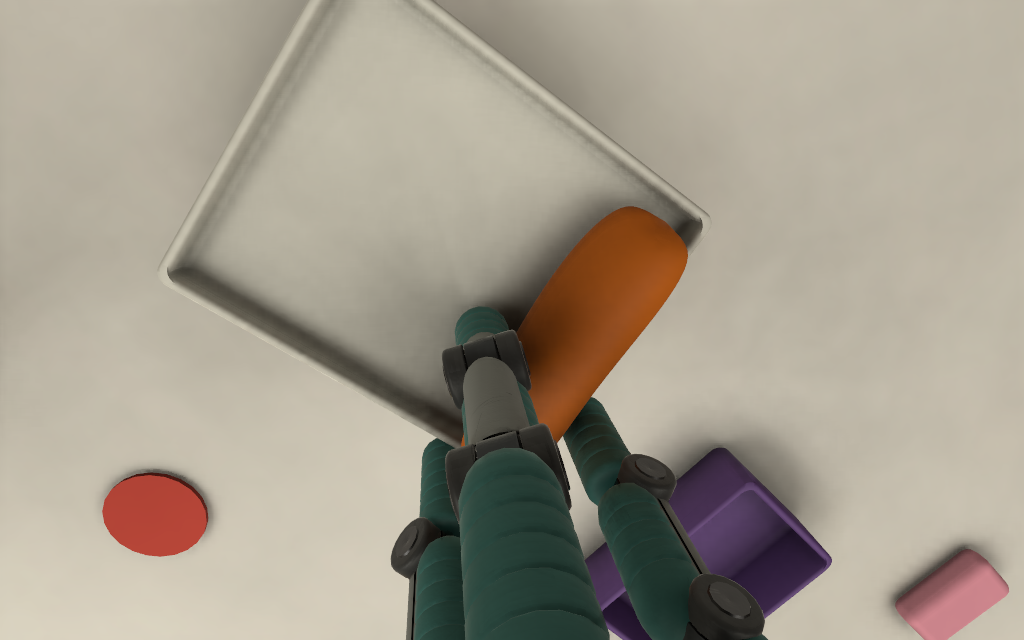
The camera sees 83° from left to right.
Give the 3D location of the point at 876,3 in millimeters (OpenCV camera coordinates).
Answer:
(131, -114, 209)

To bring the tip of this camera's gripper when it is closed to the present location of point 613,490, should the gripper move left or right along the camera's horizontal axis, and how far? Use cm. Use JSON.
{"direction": "right", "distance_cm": 2.7}

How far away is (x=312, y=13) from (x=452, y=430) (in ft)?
0.392

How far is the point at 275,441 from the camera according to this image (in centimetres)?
23.9

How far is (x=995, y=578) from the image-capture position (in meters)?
0.290

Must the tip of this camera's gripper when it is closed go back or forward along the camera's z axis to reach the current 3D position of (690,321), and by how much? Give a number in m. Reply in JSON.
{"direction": "forward", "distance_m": 0.068}

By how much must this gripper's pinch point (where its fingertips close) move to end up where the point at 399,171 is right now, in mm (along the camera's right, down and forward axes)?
(-30, -72, -11)

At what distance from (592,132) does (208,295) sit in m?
0.113

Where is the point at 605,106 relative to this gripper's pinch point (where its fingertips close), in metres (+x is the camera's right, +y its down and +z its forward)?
(0.035, -0.108, 0.037)

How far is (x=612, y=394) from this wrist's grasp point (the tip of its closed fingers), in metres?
0.087

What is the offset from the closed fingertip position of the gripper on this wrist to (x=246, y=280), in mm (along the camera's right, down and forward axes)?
(-75, -42, -7)

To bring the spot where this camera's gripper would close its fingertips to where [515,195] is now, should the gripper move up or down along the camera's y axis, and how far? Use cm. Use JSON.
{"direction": "up", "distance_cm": 6.7}

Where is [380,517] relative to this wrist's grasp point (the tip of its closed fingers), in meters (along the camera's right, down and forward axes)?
(-0.057, 0.056, 0.083)

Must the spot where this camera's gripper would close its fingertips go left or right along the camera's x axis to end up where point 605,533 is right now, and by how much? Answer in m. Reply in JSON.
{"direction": "right", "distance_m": 0.024}

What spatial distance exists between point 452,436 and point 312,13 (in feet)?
0.393

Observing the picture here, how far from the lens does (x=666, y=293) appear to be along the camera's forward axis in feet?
0.508

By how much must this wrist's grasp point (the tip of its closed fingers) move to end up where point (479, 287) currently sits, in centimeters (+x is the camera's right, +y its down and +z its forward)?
(-0.9, -4.1, 0.0)

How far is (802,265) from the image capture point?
23.9 cm

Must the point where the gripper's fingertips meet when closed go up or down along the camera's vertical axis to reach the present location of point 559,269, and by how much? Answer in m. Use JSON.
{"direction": "up", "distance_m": 0.045}

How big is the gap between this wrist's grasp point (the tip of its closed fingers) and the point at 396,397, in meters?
0.035
